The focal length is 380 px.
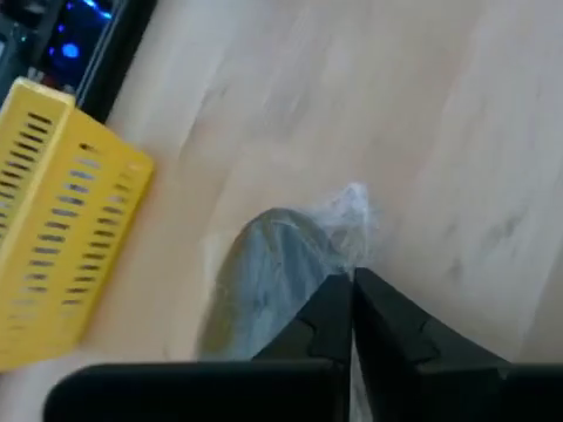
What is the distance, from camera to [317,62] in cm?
17.7

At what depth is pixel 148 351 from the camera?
0.646 ft

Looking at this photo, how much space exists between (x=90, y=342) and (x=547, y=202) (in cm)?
24.2

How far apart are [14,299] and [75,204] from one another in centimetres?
5.3

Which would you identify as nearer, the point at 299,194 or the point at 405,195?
the point at 405,195

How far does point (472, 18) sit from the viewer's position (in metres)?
0.13

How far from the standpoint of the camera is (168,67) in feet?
0.88

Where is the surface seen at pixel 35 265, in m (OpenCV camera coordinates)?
(-0.121, 0.027, 0.197)

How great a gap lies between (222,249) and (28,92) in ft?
0.56

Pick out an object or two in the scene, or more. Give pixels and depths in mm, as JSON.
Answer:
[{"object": "yellow bin", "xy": [34, 229], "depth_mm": 191}, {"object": "wrapped grey disc", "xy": [269, 270], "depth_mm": 149}]

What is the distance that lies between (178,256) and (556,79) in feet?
0.58

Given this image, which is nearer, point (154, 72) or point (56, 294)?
point (56, 294)

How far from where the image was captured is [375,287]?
0.294 feet

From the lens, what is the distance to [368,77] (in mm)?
155

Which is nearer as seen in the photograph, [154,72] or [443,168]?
[443,168]

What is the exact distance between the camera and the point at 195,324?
18.1 cm

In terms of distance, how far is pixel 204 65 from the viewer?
0.24 m

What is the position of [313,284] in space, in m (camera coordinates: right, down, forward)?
(0.012, 0.026, 0.134)
